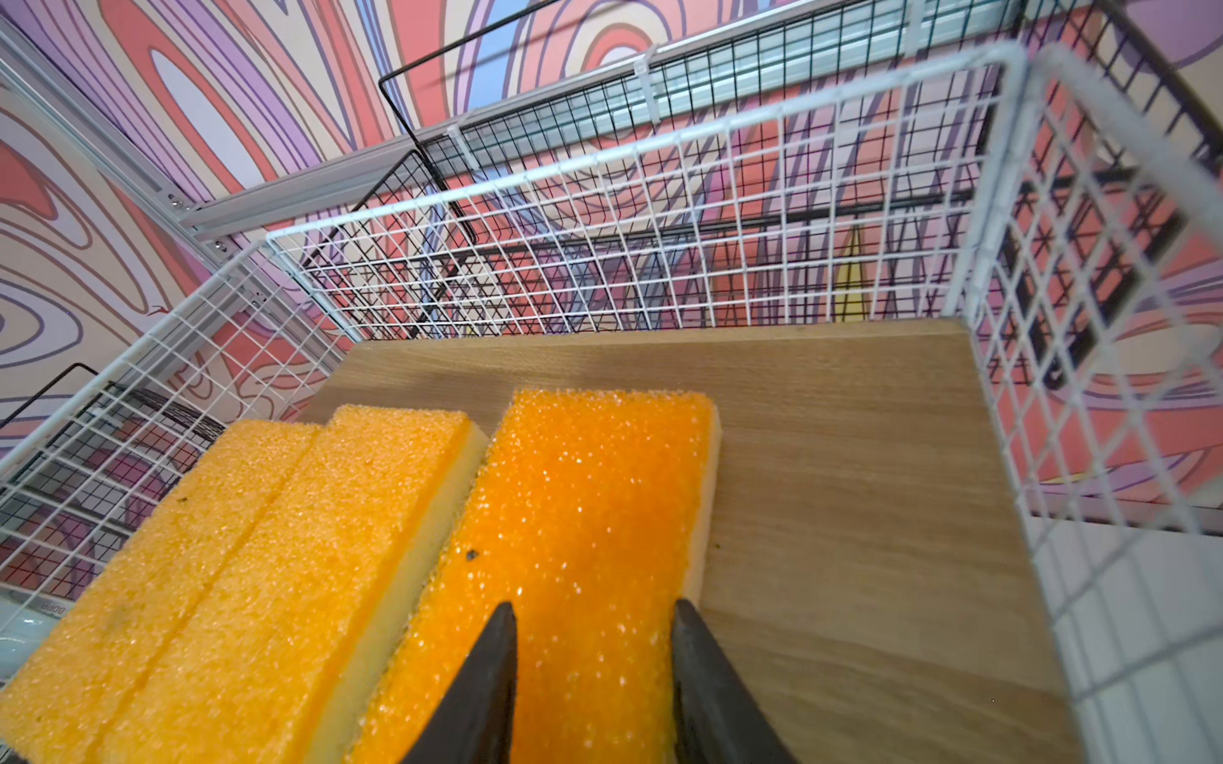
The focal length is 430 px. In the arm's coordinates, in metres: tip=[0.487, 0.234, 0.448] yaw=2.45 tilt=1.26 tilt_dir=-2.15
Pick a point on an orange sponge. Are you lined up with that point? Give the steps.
Orange sponge: pixel (579, 537)
Going straight down, the gripper lands at: (582, 626)
Gap right in the picture ≈ 0.000 m
Gap up in the picture ≈ 0.019 m
Picture right, in the arm's axes = (cos(yaw), sin(yaw)) = (cos(2.45), sin(2.45)) = (-0.770, 0.638)
Picture up, in the arm's axes = (-sin(yaw), cos(yaw)) = (-0.638, -0.770)
Move = gap right × picture right + gap up × picture up = 0.000 × (-0.770, 0.638) + 0.019 × (-0.638, -0.770) = (-0.012, -0.015) m
New position = tip + move = (0.487, 0.234) + (-0.012, -0.015) = (0.475, 0.219) m
Length of the move = √((-0.012)² + (-0.015)²) = 0.019 m
Lined up (within 0.02 m)? 0.019 < 0.02, so yes
